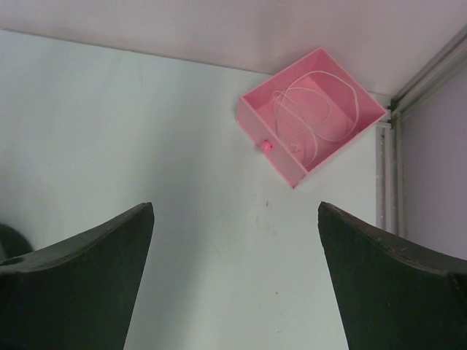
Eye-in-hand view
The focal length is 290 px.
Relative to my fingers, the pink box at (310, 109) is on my right.
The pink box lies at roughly 49.1 centimeters from the camera.
